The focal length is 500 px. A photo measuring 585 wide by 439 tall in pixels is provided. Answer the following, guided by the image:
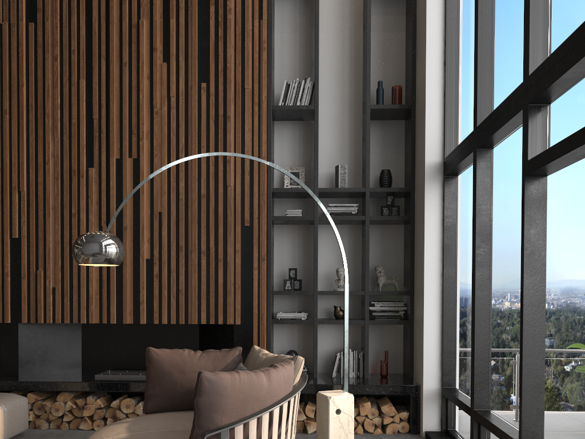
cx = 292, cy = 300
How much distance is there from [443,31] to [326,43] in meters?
1.30

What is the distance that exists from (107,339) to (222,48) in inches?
125

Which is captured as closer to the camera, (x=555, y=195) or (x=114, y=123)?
(x=114, y=123)

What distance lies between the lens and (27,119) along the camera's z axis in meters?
4.90

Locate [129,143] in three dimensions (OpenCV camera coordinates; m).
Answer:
(-1.58, -1.54, 4.87)

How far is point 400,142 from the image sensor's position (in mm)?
5263

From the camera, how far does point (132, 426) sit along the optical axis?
3.36m

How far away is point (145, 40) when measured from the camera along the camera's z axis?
484cm

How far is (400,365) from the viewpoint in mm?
5308

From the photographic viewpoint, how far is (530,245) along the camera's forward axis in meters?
2.81

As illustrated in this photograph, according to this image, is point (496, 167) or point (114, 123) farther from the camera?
point (114, 123)

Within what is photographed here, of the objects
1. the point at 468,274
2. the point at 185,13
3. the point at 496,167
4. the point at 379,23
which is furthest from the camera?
the point at 379,23

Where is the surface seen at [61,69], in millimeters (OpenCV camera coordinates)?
(-2256, -2258, 4881)

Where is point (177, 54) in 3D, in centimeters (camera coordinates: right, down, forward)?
(-111, -239, 484)

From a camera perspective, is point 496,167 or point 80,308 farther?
point 80,308

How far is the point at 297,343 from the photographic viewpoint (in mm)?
5339

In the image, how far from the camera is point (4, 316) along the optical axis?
195 inches

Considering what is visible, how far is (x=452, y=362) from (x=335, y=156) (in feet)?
7.98

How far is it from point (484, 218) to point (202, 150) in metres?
2.71

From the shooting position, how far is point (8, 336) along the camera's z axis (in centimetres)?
497

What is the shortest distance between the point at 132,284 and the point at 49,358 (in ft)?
4.05

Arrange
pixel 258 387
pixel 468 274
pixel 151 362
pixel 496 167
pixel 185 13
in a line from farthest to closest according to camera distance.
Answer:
pixel 185 13
pixel 468 274
pixel 151 362
pixel 496 167
pixel 258 387

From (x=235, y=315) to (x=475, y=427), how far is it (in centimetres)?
238
